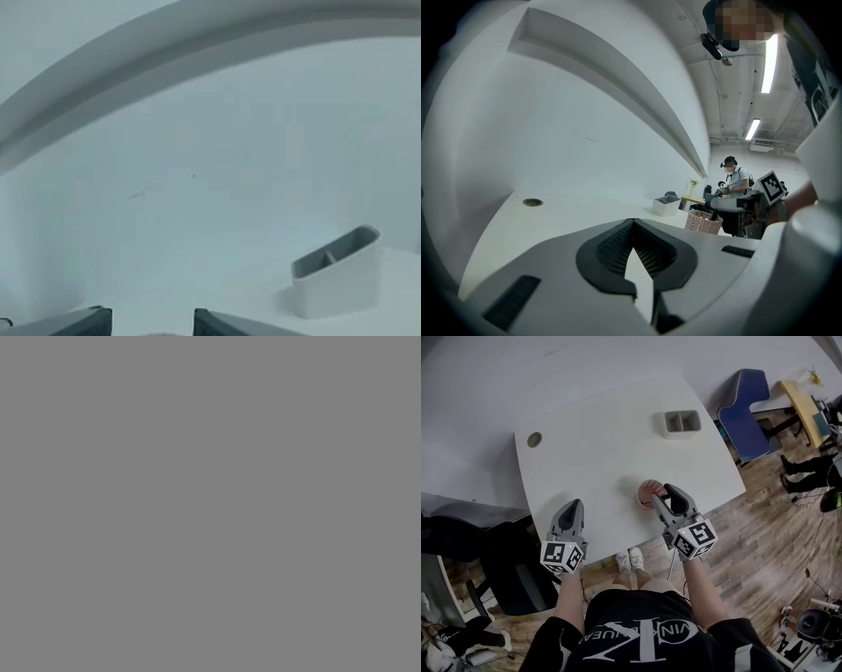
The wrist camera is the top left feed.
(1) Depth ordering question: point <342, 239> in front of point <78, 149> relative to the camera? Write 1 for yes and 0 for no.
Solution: 1
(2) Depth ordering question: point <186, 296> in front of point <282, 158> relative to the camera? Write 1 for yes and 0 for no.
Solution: 1
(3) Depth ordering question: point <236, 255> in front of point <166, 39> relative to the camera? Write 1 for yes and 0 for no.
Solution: 1
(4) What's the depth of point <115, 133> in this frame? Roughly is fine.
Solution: 63 centimetres
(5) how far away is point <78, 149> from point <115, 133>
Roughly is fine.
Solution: 15 centimetres
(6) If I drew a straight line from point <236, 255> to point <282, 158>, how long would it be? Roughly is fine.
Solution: 30 centimetres
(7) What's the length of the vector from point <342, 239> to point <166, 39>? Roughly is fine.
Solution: 72 centimetres
